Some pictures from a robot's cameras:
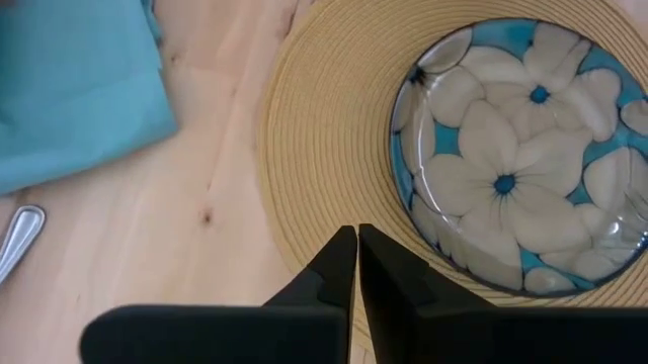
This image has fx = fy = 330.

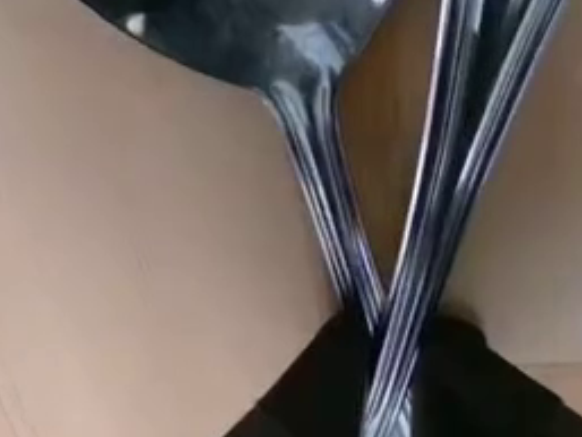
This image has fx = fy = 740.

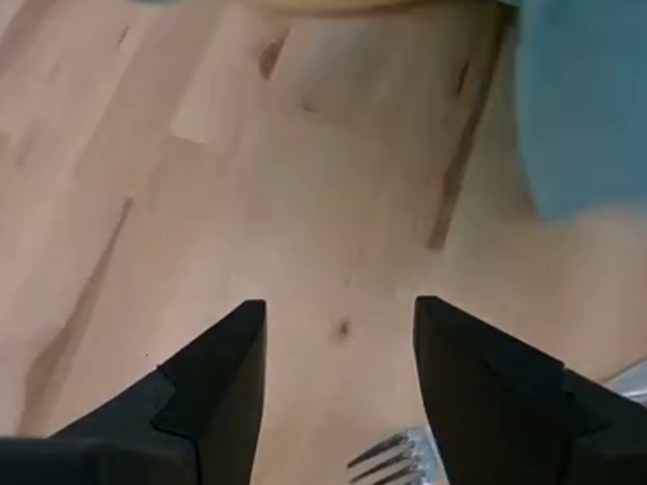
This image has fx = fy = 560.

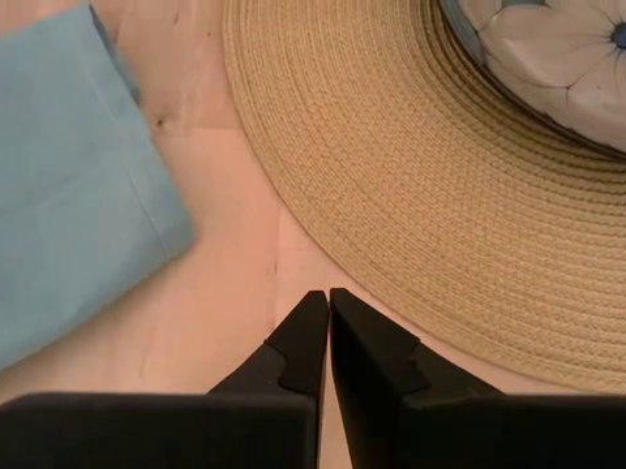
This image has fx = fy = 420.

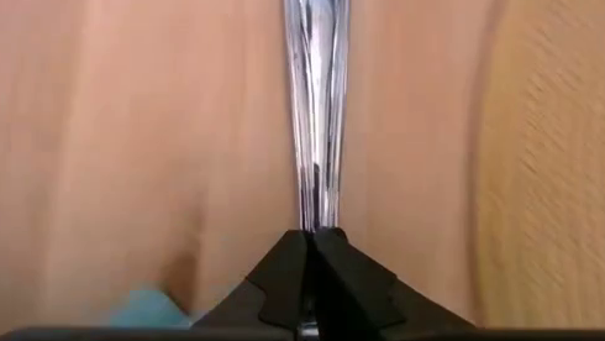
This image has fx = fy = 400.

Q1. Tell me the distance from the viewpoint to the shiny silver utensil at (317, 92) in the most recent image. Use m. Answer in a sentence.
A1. Looking through the camera, the shiny silver utensil at (317, 92) in the most recent image is about 0.107 metres away.

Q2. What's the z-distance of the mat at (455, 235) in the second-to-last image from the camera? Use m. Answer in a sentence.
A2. From the lens, the mat at (455, 235) in the second-to-last image is about 0.186 metres away.

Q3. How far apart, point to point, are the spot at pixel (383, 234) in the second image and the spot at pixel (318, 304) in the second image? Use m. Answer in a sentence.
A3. Measured in 3D, the distance from the spot at pixel (383, 234) in the second image to the spot at pixel (318, 304) in the second image is 0.013 metres.

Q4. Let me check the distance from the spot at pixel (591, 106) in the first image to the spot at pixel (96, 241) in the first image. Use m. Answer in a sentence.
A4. A string stretched from the spot at pixel (591, 106) in the first image to the spot at pixel (96, 241) in the first image would measure 0.407 metres.

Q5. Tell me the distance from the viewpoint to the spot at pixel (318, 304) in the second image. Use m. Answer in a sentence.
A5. The estimated depth of the spot at pixel (318, 304) in the second image from the camera is 0.091 metres.

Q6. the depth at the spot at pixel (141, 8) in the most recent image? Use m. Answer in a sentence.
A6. The depth of the spot at pixel (141, 8) in the most recent image is 0.106 metres.

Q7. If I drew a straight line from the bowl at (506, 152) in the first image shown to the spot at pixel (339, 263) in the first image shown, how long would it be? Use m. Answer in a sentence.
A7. The estimated distance from the spot at pixel (339, 263) in the first image shown to the bowl at (506, 152) in the first image shown is 0.241 metres.

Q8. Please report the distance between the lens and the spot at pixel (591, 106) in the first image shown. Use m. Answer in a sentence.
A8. The spot at pixel (591, 106) in the first image shown appears at a camera distance of 0.271 metres.

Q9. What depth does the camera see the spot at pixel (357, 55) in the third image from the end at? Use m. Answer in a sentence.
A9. The spot at pixel (357, 55) in the third image from the end sits 0.353 metres from the camera.

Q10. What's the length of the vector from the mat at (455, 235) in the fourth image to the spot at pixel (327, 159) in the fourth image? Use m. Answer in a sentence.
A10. The distance from the mat at (455, 235) in the fourth image to the spot at pixel (327, 159) in the fourth image is 0.065 metres.

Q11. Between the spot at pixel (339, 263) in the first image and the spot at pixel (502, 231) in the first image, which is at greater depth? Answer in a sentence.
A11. As for the spot at pixel (339, 263) in the first image and the spot at pixel (502, 231) in the first image, the farther away is the spot at pixel (502, 231) in the first image.

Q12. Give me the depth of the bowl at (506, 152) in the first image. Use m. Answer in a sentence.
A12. The camera's distance to the bowl at (506, 152) in the first image comes out to 0.265 metres.

